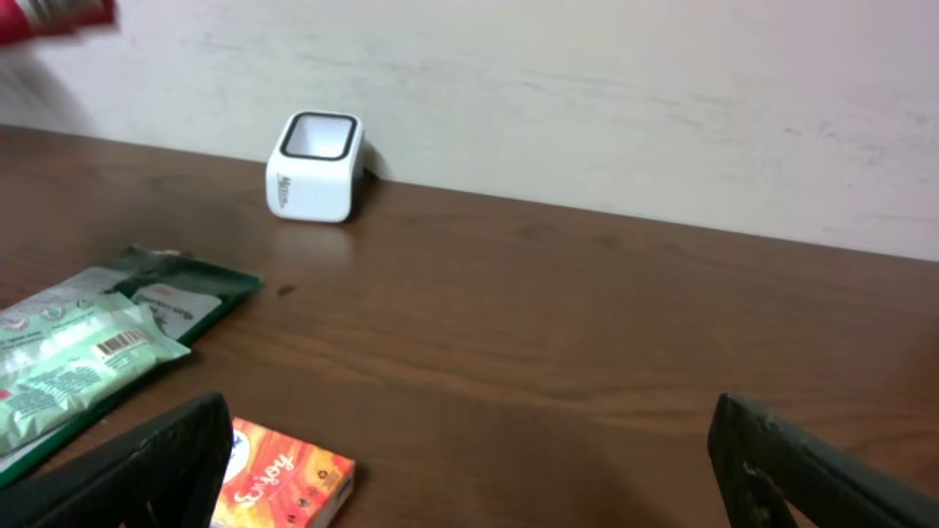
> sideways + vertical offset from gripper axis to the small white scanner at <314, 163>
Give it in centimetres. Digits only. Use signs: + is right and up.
(-15.6, -3.8)
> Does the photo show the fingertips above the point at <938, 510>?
yes
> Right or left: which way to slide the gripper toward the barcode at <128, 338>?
left
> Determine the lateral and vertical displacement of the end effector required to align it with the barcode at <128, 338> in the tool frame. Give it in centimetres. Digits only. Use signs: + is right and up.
(-21.0, -9.3)
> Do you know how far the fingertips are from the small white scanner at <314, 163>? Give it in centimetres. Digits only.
43.9
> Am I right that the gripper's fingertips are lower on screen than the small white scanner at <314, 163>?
yes
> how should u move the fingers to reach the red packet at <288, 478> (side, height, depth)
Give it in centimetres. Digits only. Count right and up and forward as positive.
(-8.3, -11.4, +8.7)
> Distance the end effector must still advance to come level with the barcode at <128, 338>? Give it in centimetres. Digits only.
17.3
